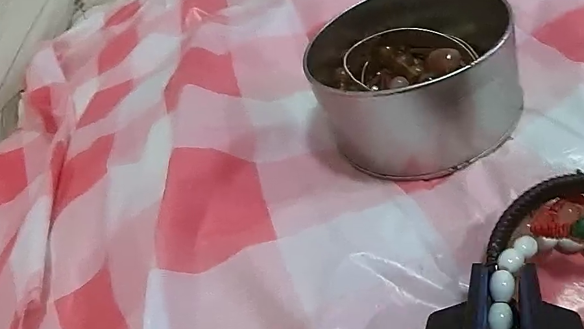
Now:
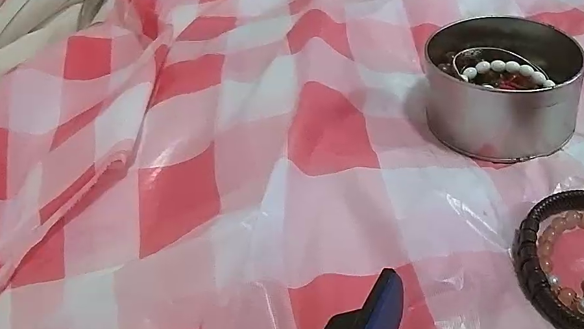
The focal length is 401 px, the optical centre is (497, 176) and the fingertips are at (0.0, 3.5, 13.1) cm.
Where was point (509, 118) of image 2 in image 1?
[431, 117]
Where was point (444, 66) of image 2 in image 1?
[335, 73]
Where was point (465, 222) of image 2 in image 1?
[394, 289]
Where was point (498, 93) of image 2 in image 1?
[403, 93]
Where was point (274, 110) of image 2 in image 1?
[154, 195]
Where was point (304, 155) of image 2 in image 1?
[183, 251]
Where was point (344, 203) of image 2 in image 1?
[246, 302]
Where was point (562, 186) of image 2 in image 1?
[521, 190]
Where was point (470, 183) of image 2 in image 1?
[395, 224]
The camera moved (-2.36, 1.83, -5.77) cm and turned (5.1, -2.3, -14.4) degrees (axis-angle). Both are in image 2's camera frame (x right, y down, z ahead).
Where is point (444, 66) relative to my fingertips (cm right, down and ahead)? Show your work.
Same point in image 1: (335, 73)
Lens distortion: too large to triangulate
Depth by eye ≈ 24.2 cm
Right of the camera ≈ -3.3 cm
Down from the camera ≈ -6.8 cm
From the fingertips = (right, down, depth) - fingertips = (-3.3, -6.8, 24.2) - (0.0, 3.5, 13.1) = (-3.3, -10.3, 11.1) cm
Would the fingertips close on that exact spot? no
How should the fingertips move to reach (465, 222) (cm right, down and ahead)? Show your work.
Same point in image 1: (394, 289)
Lens distortion: small
Without the rotation = (394, 289) rotated by (-5.1, 2.3, 14.4) degrees = (379, 299)
Disparity in x = 379 - 465 = -86 px
Pixels from centre = 379 - 497 = -118 px
Depth = (focal length · move right - pixels from centre · move ahead) / disparity = (401 · (-2.36) - (-118) · (-5.77)) / (-86) = (-946.36 - 680.86) / (-86) = -1627.22 / (-86) = 18.9 cm
Right of the camera = (x - centre x) · depth / focal length = (465 - 497) · 18.9 / 401 = -1.5 cm
Down from the camera = (y - centre y) · depth / focal length = (222 - 176) · 18.9 / 401 = 2.2 cm
From the fingertips = (right, down, depth) - fingertips = (-1.5, 2.2, 18.9) - (0.0, 3.5, 13.1) = (-1.5, -1.3, 5.8) cm
Would the fingertips close on that exact spot? no
